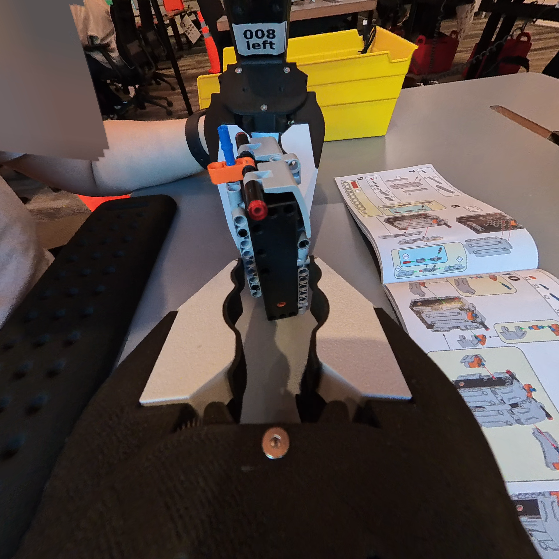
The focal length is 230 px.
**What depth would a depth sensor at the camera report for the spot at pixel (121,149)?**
Around 30.8 cm.

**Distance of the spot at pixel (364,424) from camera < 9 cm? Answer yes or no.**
Yes.

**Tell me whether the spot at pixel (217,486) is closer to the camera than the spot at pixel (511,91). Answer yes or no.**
Yes.

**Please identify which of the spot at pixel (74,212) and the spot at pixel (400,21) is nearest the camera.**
The spot at pixel (74,212).

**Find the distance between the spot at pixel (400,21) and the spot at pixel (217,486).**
Around 526.6 cm.

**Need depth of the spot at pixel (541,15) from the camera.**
Around 140.3 cm.

